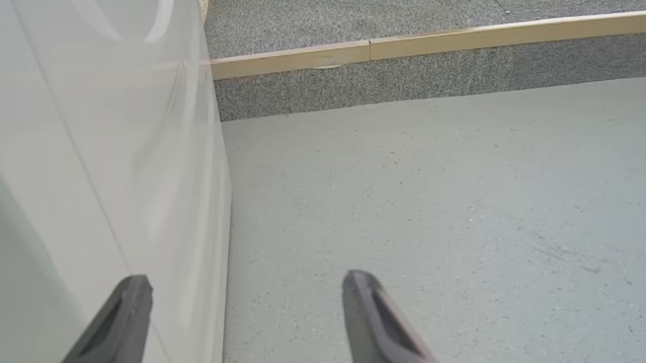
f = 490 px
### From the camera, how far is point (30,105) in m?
About 0.157 m.

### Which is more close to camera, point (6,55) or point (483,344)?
Point (6,55).

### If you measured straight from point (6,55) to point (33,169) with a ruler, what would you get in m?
I'd say 0.038 m.

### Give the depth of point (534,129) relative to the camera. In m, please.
It's 0.855 m away.

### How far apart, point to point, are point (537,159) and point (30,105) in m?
I get 0.764 m.

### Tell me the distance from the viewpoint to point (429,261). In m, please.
I'd say 0.639 m.

